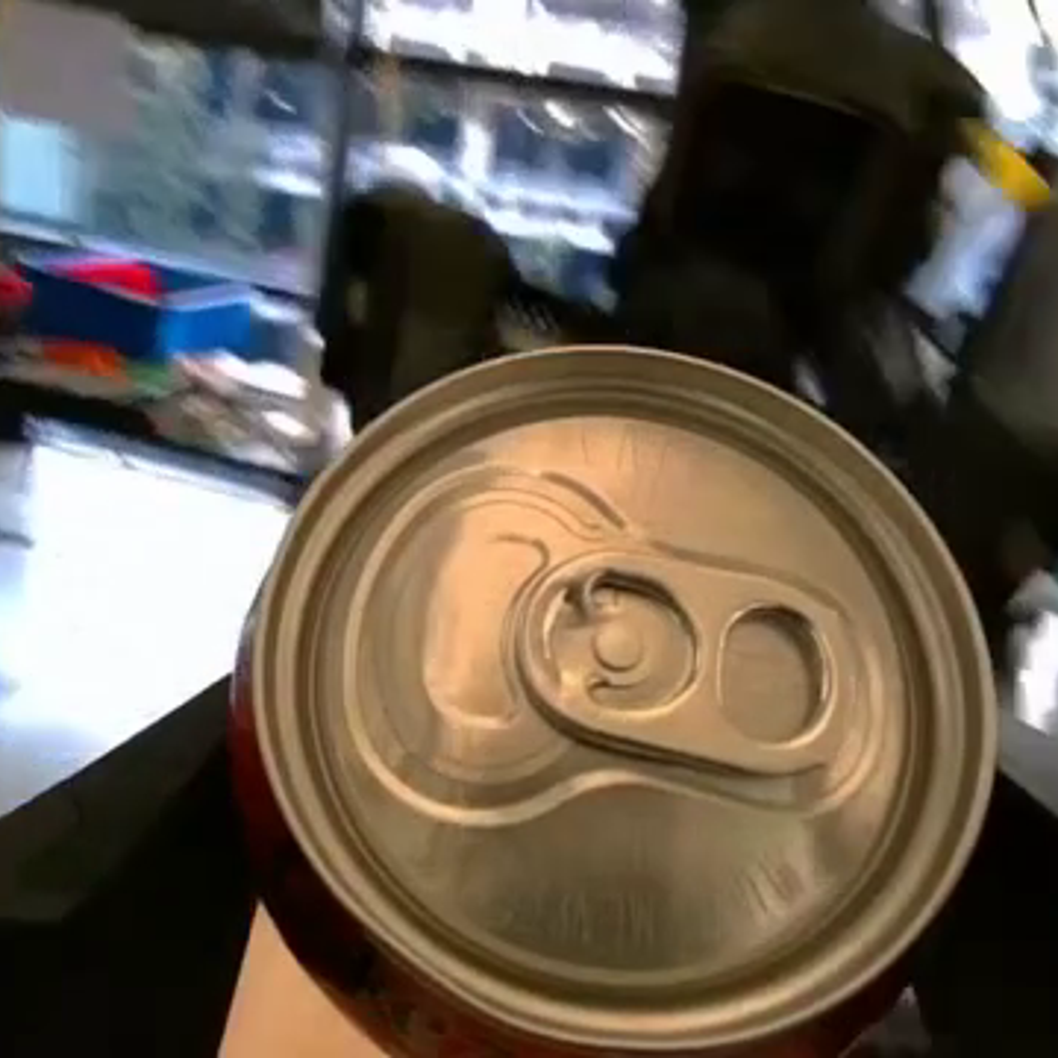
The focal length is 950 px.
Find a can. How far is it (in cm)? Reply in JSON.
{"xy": [609, 733], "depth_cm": 7.2}
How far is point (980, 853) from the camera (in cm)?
7.3
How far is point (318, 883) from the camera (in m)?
0.07
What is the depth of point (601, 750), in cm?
7.3
